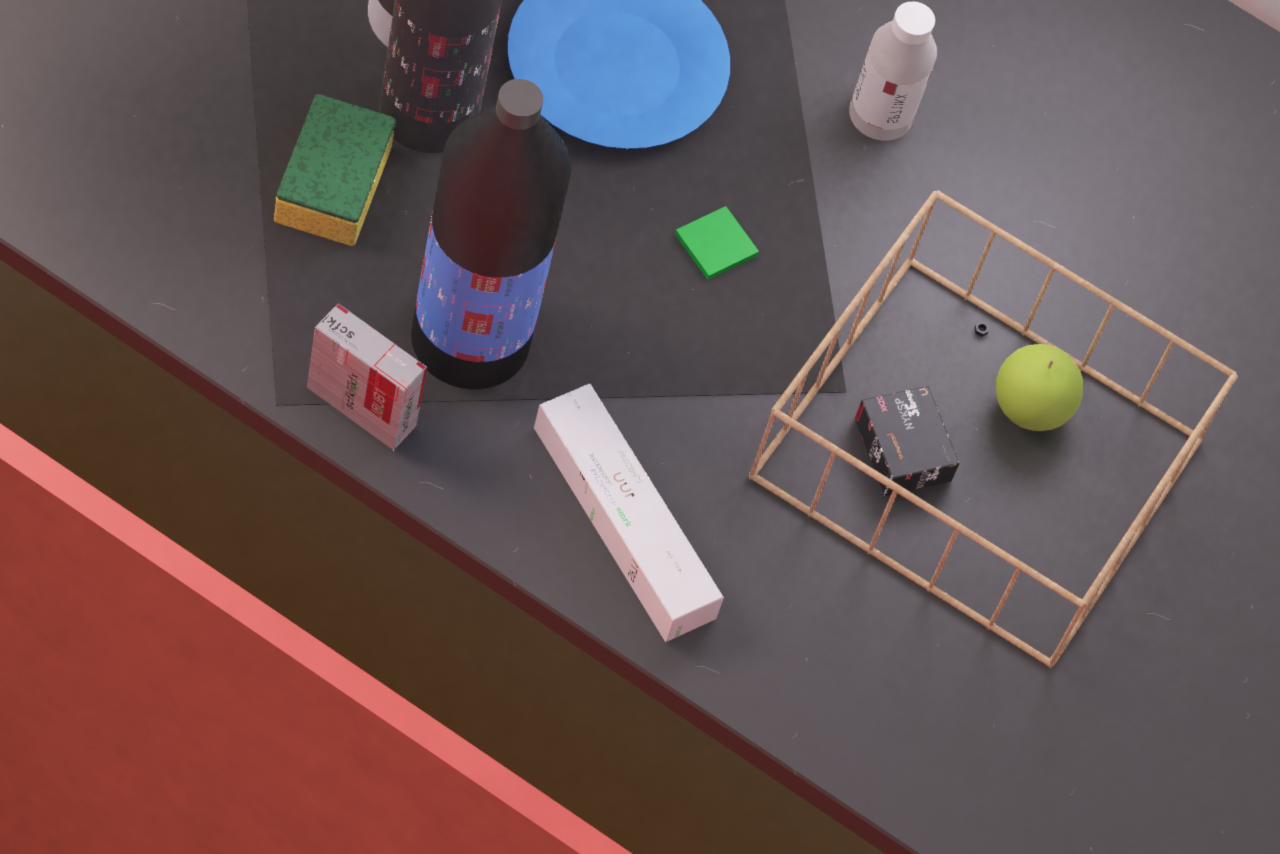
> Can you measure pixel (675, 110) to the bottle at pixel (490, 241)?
Approximately 0.35 metres.
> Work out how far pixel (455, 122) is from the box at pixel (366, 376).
That's roughly 0.25 metres.
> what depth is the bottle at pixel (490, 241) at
2.57 metres.
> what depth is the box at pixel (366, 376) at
The depth is 2.65 metres.
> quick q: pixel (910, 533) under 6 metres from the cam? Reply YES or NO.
YES
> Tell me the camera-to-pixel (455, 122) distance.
It's 2.81 metres away.
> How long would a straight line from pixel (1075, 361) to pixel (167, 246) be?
Somewhere around 0.68 metres.
